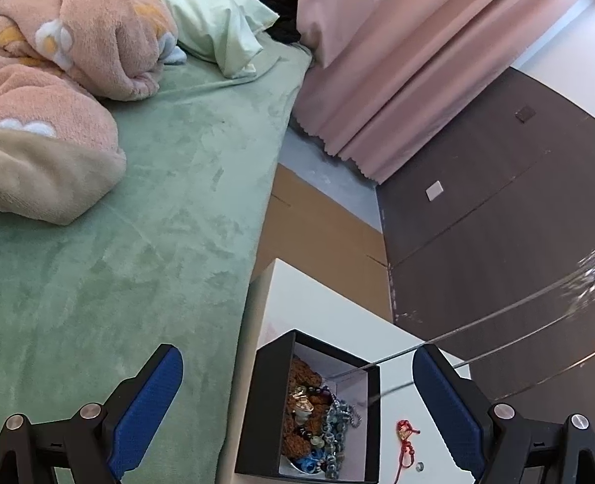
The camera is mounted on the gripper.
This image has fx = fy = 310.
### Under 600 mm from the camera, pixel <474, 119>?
no

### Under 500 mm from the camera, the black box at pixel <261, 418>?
yes

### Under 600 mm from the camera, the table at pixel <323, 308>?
yes

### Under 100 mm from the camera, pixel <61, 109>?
no

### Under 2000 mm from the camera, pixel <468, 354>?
yes

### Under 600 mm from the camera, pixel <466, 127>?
no

